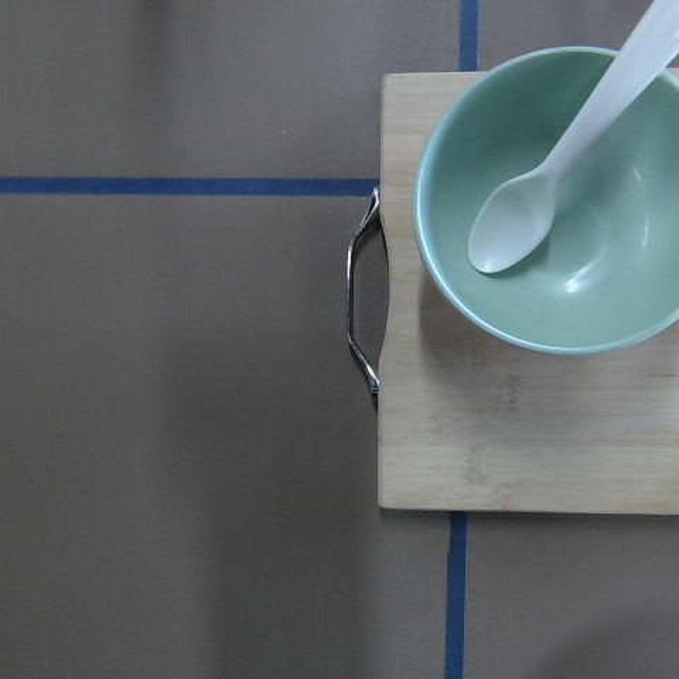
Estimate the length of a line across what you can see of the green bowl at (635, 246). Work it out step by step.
True size ≈ 13.4 cm
Edges: (575, 48), (575, 352)
Size in the image = 352 − 48 = 304 px
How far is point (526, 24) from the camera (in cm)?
37.4
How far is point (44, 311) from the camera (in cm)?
37.9
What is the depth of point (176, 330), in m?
0.38
